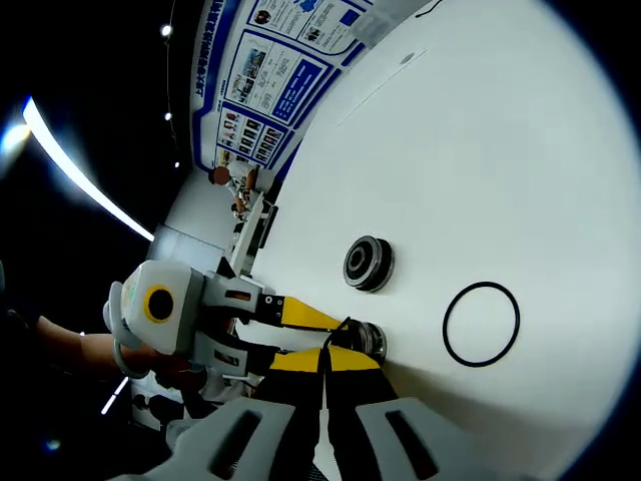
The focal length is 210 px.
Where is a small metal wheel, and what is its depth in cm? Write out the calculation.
Pixel: (368, 266)
Endpoints: (361, 290), (376, 238)
Apparent size = √((376 − 361)² + (290 − 238)²) = 54 px
True size ≈ 4.0 cm
Distance = focal length × true size ÷ apparent size = 210 × 4.0 ÷ 54 = 15.6 cm
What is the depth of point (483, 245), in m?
0.09
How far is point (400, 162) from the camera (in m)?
0.19
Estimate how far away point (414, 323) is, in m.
0.12
